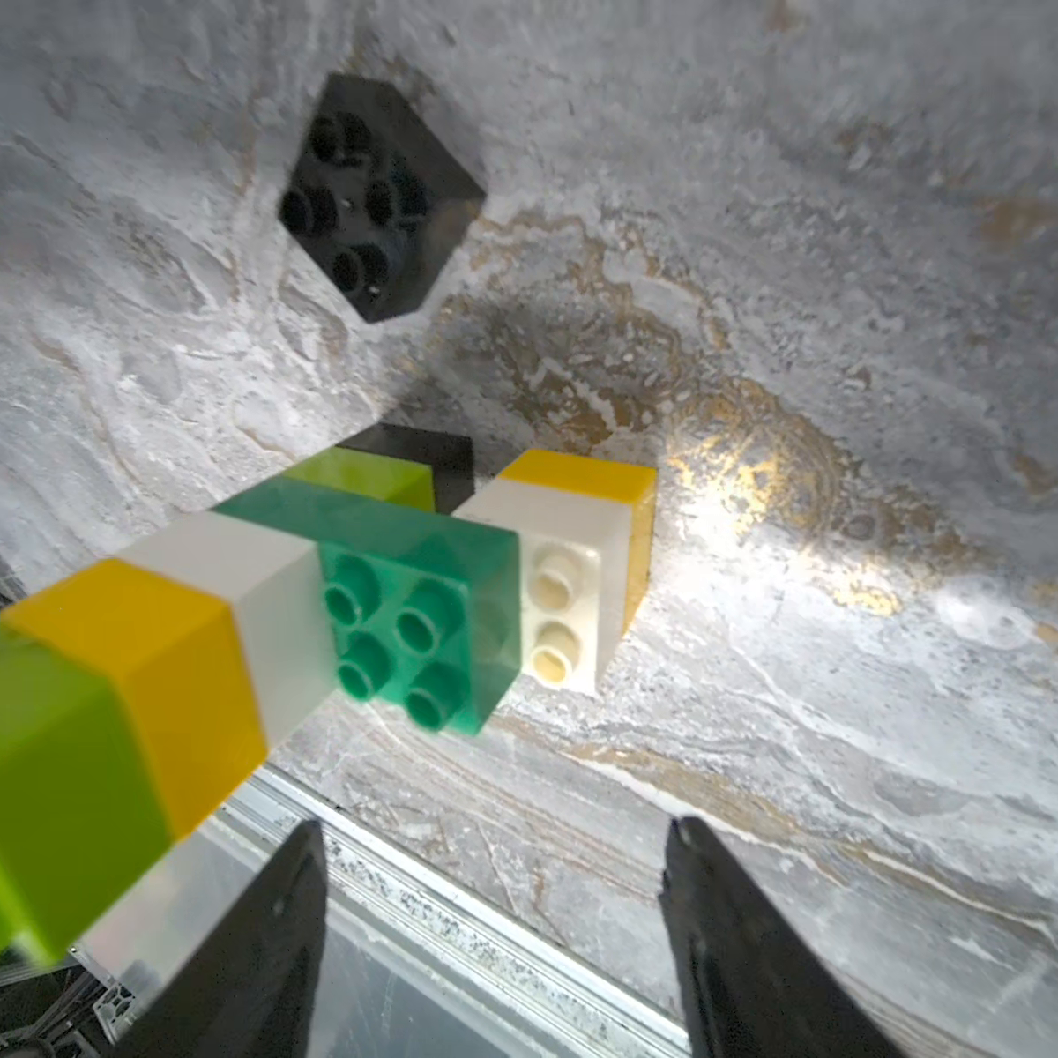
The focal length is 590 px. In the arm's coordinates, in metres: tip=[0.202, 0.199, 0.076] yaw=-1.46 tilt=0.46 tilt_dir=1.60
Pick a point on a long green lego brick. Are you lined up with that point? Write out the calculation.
Long green lego brick: at (420, 575)
Where the gripper would land: (629, 620)
Error right in the image ≈ -0.022 m
Error up in the image ≈ 0.037 m
Image right, in the arm's axes = (cos(yaw), sin(yaw)) = (cos(-1.46), sin(-1.46)) = (0.111, -0.994)
Image up, in the arm's axes = (-sin(yaw), cos(yaw)) = (0.994, 0.111)
Move = error right × image right + error up × image up = -0.022 × (0.111, -0.994) + 0.037 × (0.994, 0.111) = (0.034, 0.026) m
New position = tip + move = (0.202, 0.199) + (0.034, 0.026) = (0.236, 0.225) m
Length of the move = √(0.034² + 0.026²) = 0.043 m
Lined up (within 0.02 m)? 0.043 ≥ 0.02, so no
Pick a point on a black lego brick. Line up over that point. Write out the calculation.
Black lego brick: at (380, 207)
Where the gripper would land: (629, 620)
Error right in the image ≈ -0.055 m
Error up in the image ≈ 0.089 m
Image right, in the arm's axes = (cos(yaw), sin(yaw)) = (cos(-1.46), sin(-1.46)) = (0.111, -0.994)
Image up, in the arm's axes = (-sin(yaw), cos(yaw)) = (0.994, 0.111)
Move = error right × image right + error up × image up = -0.055 × (0.111, -0.994) + 0.089 × (0.994, 0.111) = (0.082, 0.065) m
New position = tip + move = (0.202, 0.199) + (0.082, 0.065) = (0.284, 0.264) m
Length of the move = √(0.082² + 0.065²) = 0.105 m
Already lined up (within 0.02 m)? 0.105 ≥ 0.02, so no
